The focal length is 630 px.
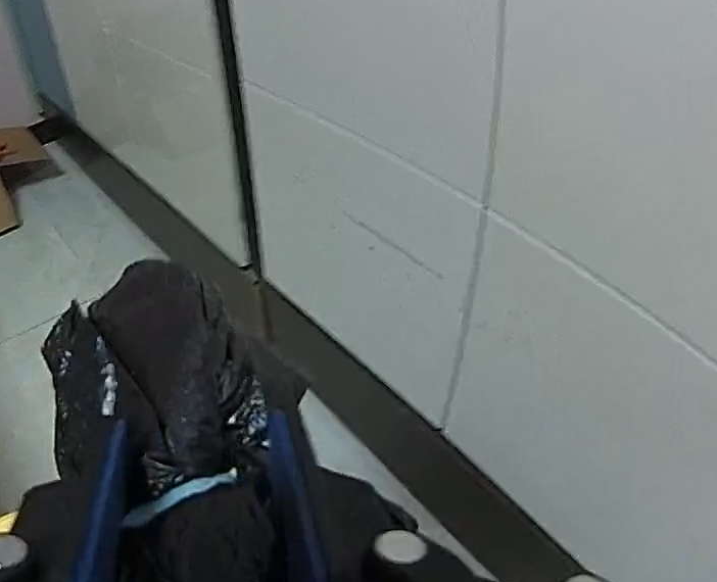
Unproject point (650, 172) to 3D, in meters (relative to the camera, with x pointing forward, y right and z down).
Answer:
(0.377, 0.196, -0.074)

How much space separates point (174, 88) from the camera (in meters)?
0.86

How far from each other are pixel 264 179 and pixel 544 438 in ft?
1.53

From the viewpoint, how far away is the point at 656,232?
39.3 centimetres

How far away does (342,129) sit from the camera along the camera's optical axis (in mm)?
618

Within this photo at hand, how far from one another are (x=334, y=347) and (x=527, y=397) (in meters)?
0.34

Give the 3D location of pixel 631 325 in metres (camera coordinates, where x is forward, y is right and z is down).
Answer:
(0.441, 0.208, 0.026)

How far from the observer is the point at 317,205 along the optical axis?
724 mm

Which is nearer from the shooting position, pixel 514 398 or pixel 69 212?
pixel 514 398

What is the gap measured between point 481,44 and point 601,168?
0.12 meters

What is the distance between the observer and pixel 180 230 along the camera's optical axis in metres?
1.12

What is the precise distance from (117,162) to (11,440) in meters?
0.63

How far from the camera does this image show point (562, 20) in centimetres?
37.3

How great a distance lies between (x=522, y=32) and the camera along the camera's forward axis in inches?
15.83

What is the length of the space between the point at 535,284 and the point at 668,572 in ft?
0.99

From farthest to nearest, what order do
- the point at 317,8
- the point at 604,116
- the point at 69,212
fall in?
the point at 69,212
the point at 317,8
the point at 604,116

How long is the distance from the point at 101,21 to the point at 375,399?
2.550 feet

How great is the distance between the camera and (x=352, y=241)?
698mm

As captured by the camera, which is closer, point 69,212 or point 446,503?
point 446,503

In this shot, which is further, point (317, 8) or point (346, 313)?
point (346, 313)

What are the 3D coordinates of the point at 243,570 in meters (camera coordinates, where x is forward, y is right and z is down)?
(0.099, -0.018, 0.048)

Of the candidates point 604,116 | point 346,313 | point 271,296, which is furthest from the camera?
point 271,296

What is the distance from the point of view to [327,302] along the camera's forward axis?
814 millimetres
